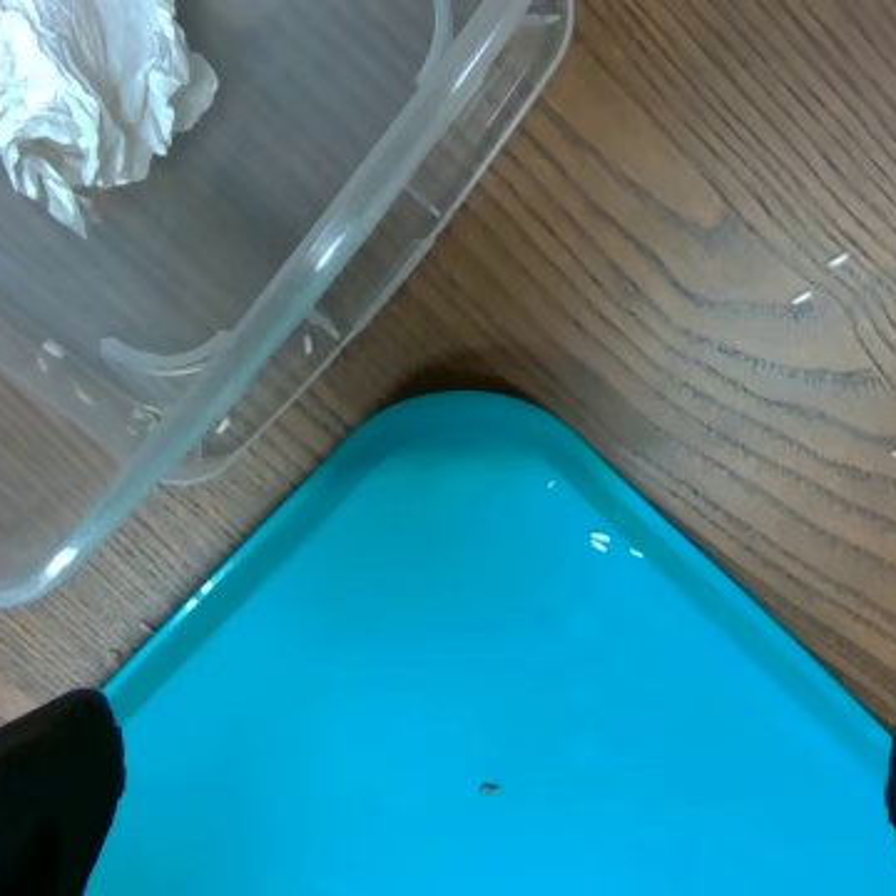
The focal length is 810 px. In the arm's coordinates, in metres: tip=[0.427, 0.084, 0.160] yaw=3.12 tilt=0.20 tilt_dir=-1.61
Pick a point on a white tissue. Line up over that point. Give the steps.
White tissue: at (70, 83)
Going straight down, the gripper lands at: (505, 428)
Offset right in the picture ~ -0.103 m
Offset up in the picture ~ 0.092 m
Picture right, in the arm's axes = (cos(yaw), sin(yaw)) = (cos(3.12), sin(3.12)) = (-1.000, 0.022)
Picture up, in the arm's axes = (-sin(yaw), cos(yaw)) = (-0.022, -1.000)
Move = offset right * picture right + offset up * picture up = -0.103 * (-1.000, 0.022) + 0.092 * (-0.022, -1.000) = (0.101, -0.094) m
Target = tip + move = (0.427, 0.084) + (0.101, -0.094) = (0.528, -0.010) m
Length of the move = sqrt(0.101**2 + (-0.094)**2) = 0.138 m
Lined up before moving (within 0.02 m)? 0.138 >= 0.02, so no
